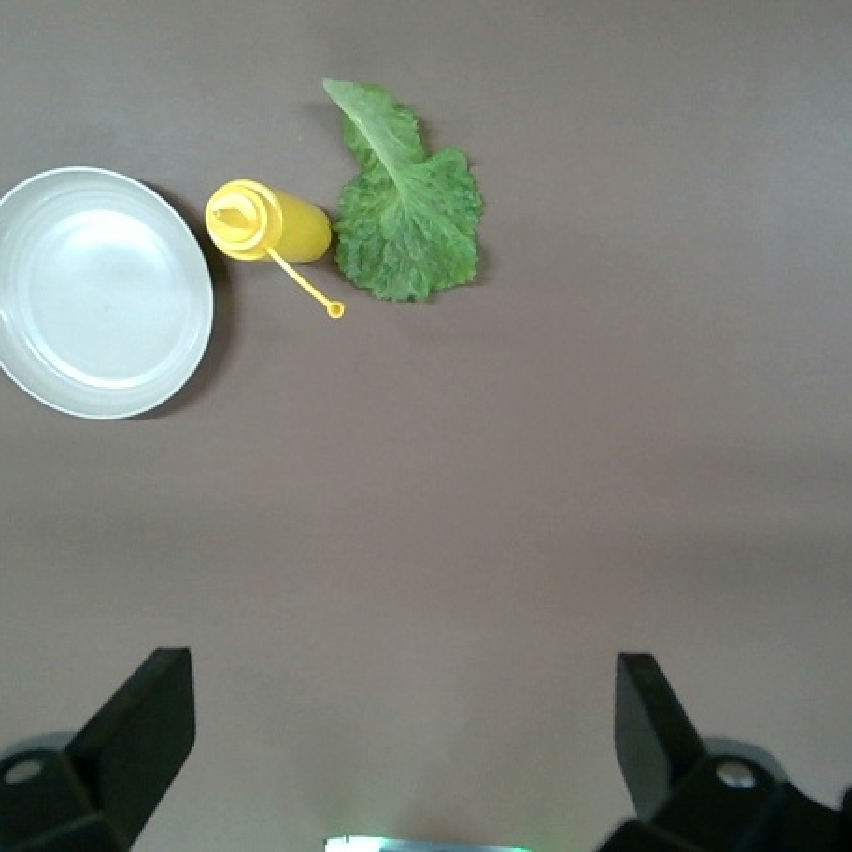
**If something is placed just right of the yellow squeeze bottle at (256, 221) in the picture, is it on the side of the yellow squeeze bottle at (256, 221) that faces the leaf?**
Yes

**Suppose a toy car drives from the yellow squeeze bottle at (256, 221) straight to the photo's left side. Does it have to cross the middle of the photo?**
No

